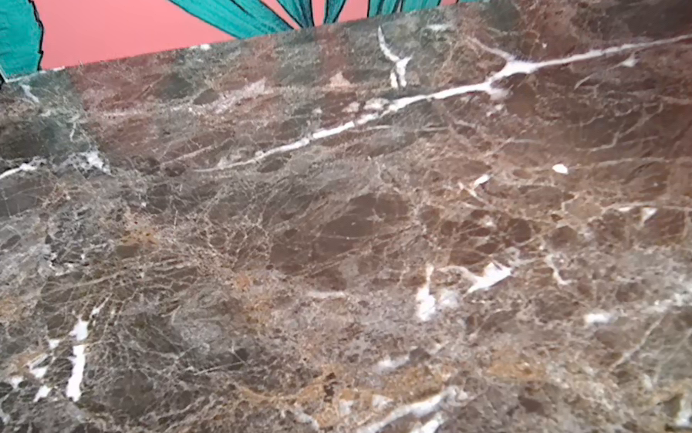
From where the picture was taken, the point at 92,257 is about 0.253 m away.
The depth of the point at 9,190 is 0.298 m.
The point at 161,153 is at a depth of 0.306 m.
Given the point at 611,383 and the point at 585,121, the farther one from the lens is the point at 585,121.
Straight-line distance, the point at 92,257 to the point at 106,123: 0.113 m.
The point at 106,123 appears at a camera distance of 0.334 m.
From the lens, the point at 147,153 is about 0.308 m away.
The distance of the point at 611,383 from the point at 147,153 is about 0.260 m.
